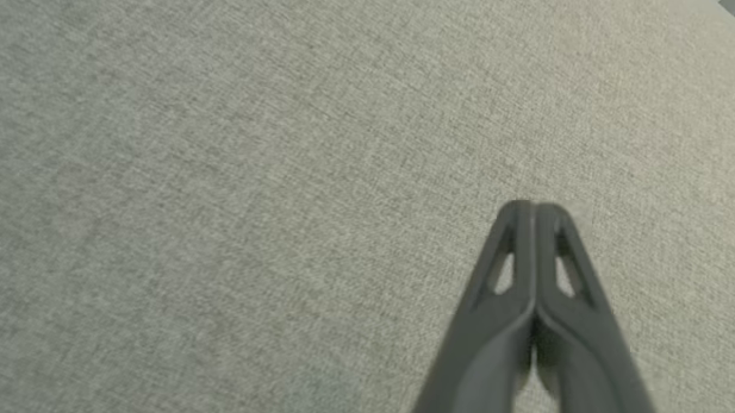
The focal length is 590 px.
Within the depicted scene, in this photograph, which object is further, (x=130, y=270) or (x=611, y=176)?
(x=611, y=176)

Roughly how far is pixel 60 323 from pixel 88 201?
0.092 feet

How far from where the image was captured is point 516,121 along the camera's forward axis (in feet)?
0.676

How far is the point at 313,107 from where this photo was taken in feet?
0.591

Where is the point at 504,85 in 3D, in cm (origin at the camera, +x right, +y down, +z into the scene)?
(5.1, -4.6, 21.3)

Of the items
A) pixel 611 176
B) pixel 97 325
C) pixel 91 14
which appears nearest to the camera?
pixel 97 325

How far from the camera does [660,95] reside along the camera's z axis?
9.91 inches

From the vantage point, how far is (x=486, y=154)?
0.194 metres

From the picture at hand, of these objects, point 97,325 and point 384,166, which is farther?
point 384,166

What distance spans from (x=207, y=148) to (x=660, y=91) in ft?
0.667

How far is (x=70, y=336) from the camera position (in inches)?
5.45

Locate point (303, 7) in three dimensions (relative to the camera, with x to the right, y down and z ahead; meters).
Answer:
(-0.020, -0.065, 0.197)

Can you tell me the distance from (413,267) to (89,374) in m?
0.078

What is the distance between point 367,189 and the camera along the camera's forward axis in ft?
0.570

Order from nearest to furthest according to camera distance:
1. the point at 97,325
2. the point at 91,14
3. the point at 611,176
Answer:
the point at 97,325 → the point at 91,14 → the point at 611,176

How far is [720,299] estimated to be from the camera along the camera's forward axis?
202 mm

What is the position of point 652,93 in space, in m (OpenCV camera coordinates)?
(0.131, -0.053, 0.249)

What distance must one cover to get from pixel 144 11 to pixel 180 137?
0.135ft

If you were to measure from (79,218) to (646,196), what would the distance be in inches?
7.26

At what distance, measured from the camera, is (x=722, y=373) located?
0.612 ft

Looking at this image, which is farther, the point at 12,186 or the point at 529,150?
the point at 529,150

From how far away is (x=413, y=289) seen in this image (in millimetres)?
165

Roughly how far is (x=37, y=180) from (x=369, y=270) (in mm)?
78
